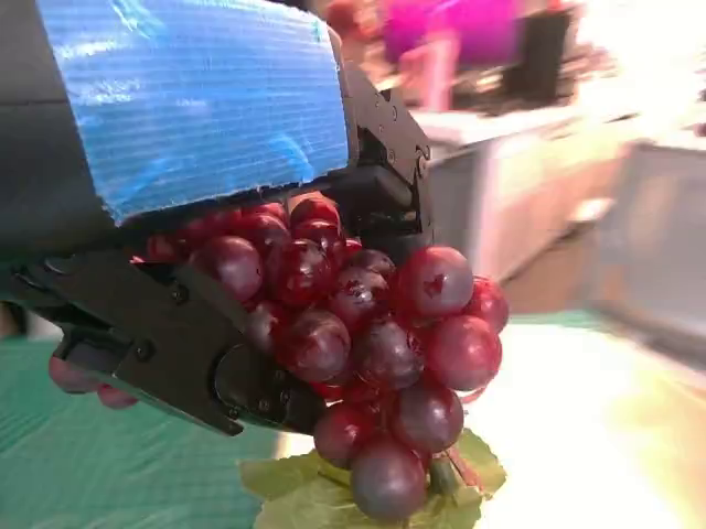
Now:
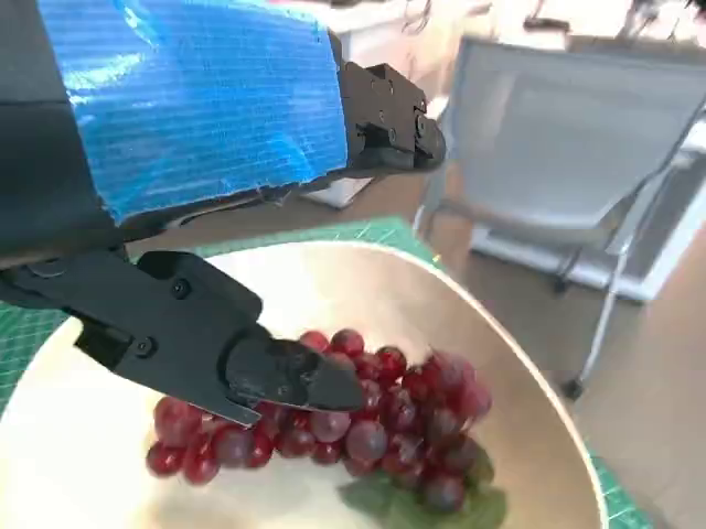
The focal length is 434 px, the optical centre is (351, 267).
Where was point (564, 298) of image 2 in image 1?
out of view
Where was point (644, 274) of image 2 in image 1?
out of view
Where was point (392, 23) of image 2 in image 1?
[537, 129]
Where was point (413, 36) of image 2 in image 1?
[556, 139]
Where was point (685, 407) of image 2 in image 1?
out of view
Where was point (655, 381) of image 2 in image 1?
out of view
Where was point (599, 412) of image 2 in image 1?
out of view
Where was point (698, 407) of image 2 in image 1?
out of view
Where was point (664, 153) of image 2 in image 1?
out of view
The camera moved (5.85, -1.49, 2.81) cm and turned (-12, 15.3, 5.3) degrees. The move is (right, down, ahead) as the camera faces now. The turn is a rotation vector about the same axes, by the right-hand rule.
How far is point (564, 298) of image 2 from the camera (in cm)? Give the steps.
Match in image 1: out of view, so can't triangulate
Depth ≈ 148.0 cm
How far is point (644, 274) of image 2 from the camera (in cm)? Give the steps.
Match in image 1: out of view, so can't triangulate
Depth ≈ 136.5 cm
